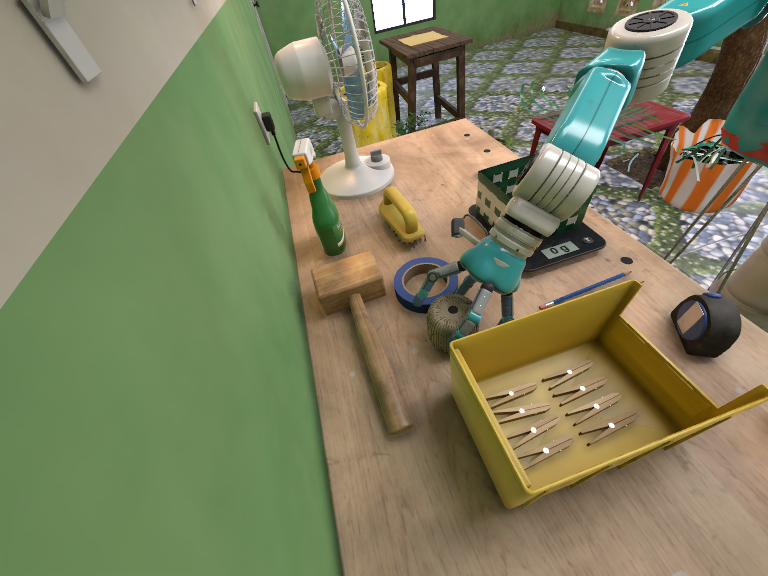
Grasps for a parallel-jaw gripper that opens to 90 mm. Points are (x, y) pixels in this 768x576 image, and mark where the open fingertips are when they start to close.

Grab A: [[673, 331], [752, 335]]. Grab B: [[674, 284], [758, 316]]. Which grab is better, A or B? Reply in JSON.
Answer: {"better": "A", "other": "misses"}

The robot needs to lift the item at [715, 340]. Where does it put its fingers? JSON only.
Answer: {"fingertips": [[665, 311], [754, 343]]}

